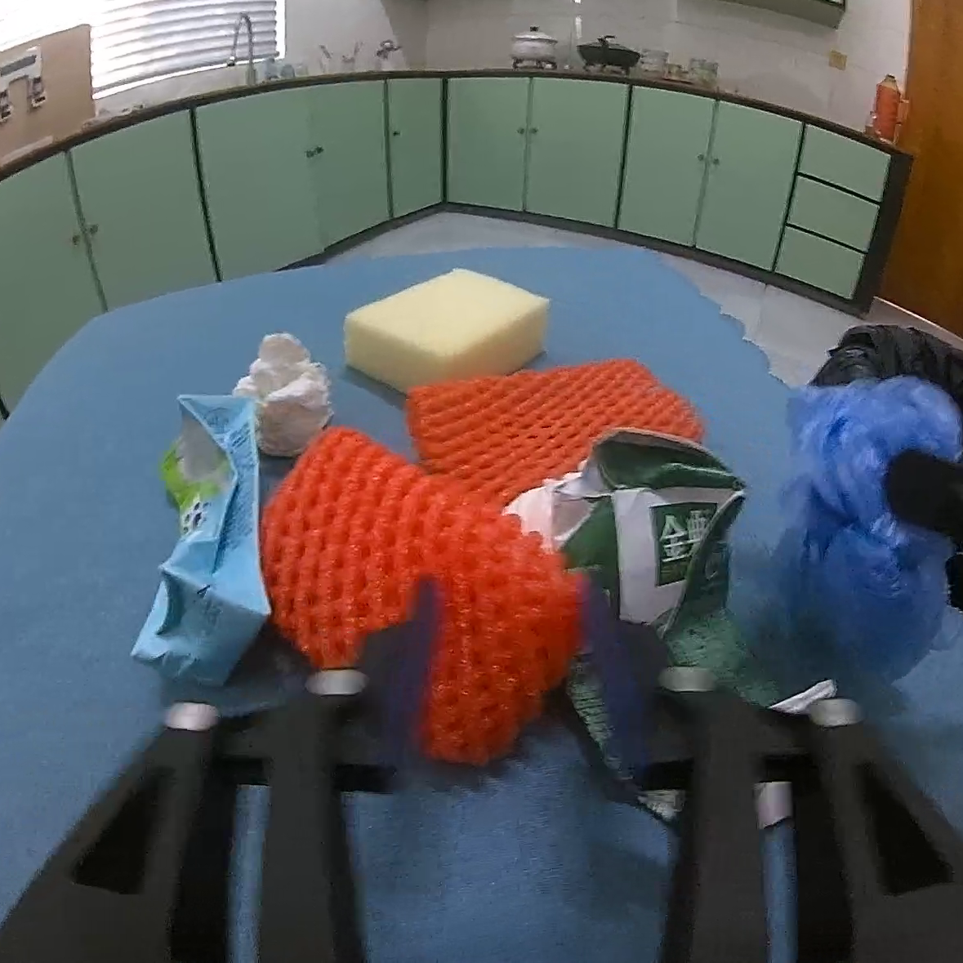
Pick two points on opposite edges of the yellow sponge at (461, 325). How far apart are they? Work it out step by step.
Actual size: about 11.6 cm
Edge pixels: (344, 346), (548, 310)
Apparent size = sqrt((548 - 344)^2 + (346 - 310)^2) = 207 px
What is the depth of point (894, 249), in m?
1.776
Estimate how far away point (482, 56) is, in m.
2.174
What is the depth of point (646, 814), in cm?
11.2
